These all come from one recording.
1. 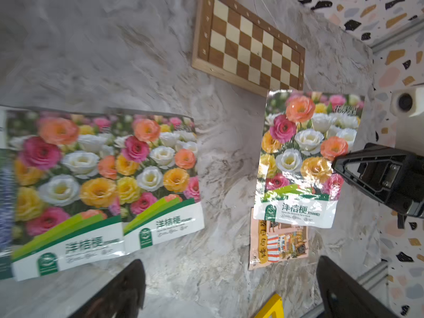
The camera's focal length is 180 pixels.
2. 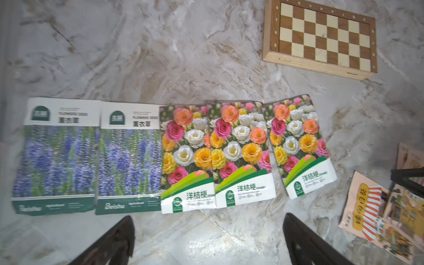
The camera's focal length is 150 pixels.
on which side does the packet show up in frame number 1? Right
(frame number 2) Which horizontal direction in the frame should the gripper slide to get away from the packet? Right
